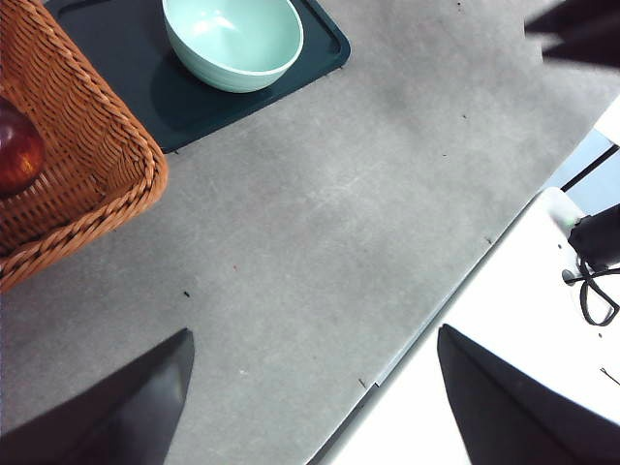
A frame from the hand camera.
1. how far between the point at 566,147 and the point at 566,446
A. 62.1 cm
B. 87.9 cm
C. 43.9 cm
A.
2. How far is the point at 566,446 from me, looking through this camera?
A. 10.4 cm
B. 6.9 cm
B.
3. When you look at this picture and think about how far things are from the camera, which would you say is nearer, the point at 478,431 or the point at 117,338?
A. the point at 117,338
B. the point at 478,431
B.
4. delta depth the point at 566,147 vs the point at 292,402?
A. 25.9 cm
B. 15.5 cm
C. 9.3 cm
A.
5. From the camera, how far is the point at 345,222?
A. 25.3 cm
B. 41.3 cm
B.
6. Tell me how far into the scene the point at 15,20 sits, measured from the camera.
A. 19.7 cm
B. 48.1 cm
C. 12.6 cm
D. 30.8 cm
D.
